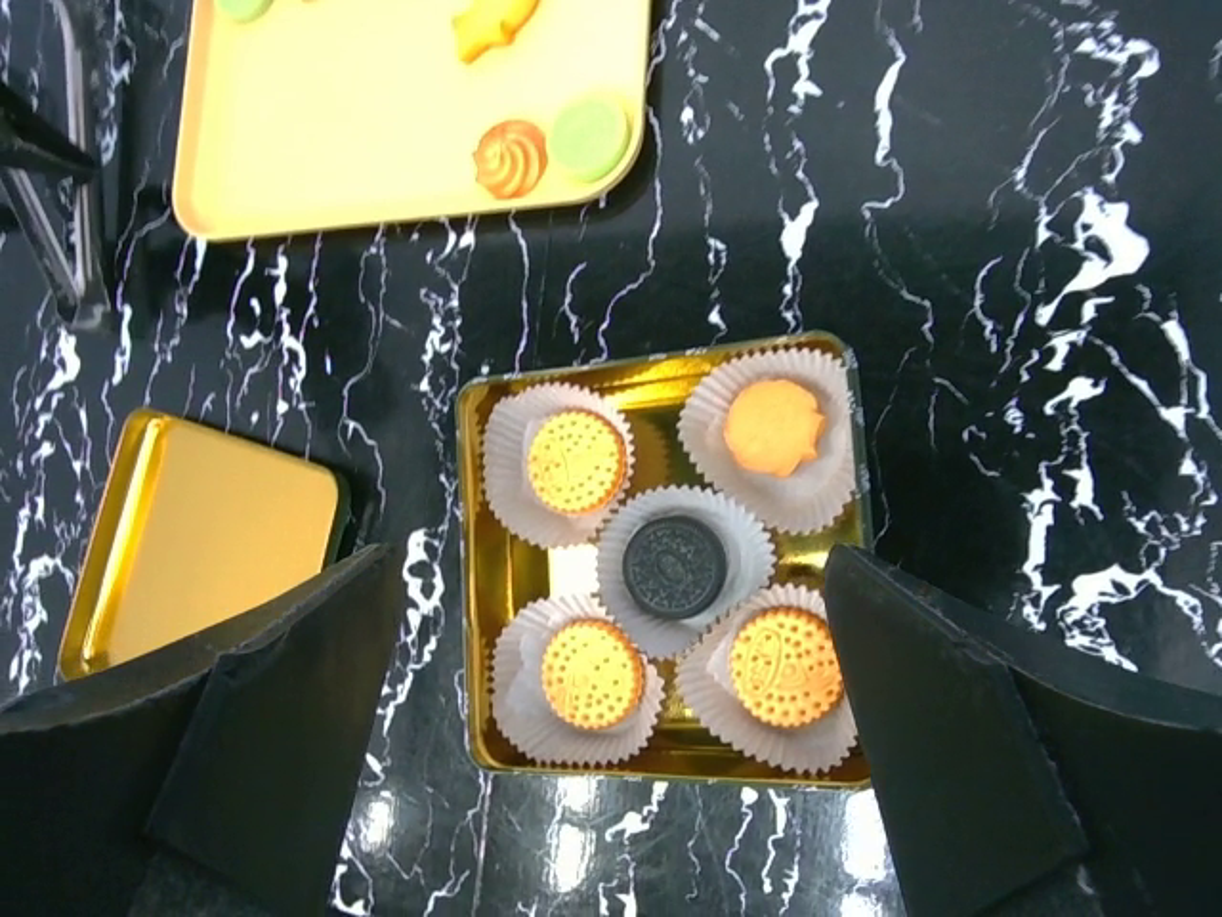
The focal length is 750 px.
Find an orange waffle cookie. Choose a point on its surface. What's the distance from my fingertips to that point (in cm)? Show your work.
Where the fingertips would meet: at (609, 564), depth: about 14.9 cm
Orange waffle cookie: at (579, 453), depth: about 35.0 cm
Forward = object depth - fingertip depth = 35.0 - 14.9 = 20.1 cm
Right of the fingertips: about -1.6 cm
Down from the fingertips: about -2.5 cm
Straight-line distance = sqrt(forward^2 + right^2 + down^2) = sqrt(20.1^2 + (-1.6)^2 + (-2.5)^2) = 20.3 cm
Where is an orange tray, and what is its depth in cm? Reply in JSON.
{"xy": [337, 113], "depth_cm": 43.8}
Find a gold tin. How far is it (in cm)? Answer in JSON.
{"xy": [506, 572], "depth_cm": 35.2}
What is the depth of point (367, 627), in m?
0.130
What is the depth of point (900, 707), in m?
0.110
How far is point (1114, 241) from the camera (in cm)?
30.0
